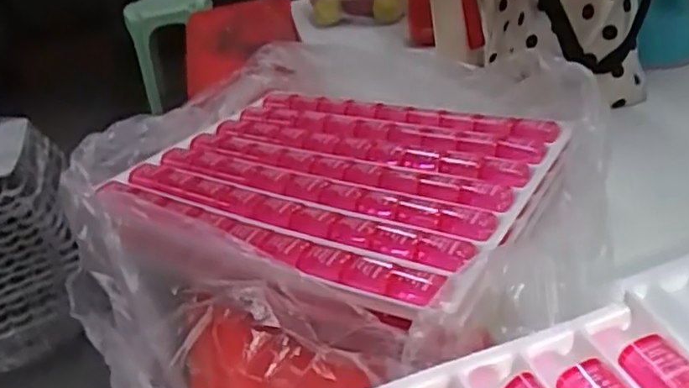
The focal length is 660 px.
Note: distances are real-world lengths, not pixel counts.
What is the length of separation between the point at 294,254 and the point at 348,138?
195 mm

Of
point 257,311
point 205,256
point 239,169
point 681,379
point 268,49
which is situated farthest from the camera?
point 268,49

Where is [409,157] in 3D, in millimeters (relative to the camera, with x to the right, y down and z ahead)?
(65, -36, 649)

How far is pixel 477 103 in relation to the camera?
752 millimetres

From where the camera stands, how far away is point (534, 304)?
496mm

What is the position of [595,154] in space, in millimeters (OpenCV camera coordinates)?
(199, -31, 505)

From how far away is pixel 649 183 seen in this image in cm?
76.1

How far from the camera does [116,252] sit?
0.563 meters

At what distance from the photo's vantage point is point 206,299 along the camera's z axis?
1.595 feet

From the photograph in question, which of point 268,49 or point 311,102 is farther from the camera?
point 268,49

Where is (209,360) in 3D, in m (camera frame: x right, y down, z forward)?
(-0.093, 0.116, 0.469)

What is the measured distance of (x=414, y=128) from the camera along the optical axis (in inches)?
27.32

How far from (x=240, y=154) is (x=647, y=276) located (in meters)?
0.417

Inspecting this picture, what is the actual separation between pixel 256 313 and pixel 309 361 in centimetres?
5.3

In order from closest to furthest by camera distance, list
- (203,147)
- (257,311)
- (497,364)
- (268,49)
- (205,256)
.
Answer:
1. (497,364)
2. (257,311)
3. (205,256)
4. (203,147)
5. (268,49)

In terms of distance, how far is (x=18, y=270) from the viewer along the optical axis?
5.297 ft

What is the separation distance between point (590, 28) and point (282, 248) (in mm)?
423

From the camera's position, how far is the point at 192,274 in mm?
611

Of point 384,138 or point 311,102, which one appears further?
point 311,102

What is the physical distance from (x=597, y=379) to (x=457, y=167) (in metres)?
0.300

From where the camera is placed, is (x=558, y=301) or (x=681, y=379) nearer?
(x=681, y=379)

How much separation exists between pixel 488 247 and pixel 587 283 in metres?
0.080

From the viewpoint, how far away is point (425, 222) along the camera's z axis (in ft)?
1.792
